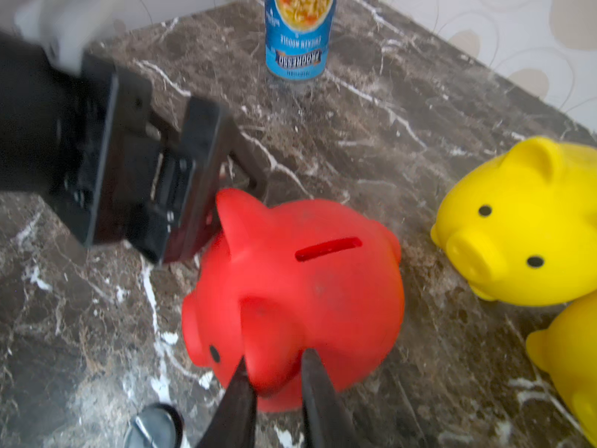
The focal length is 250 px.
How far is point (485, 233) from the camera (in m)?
0.163
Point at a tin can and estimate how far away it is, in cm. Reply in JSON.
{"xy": [297, 21], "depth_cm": 27.7}
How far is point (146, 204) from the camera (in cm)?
10.6
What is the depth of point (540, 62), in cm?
35.7
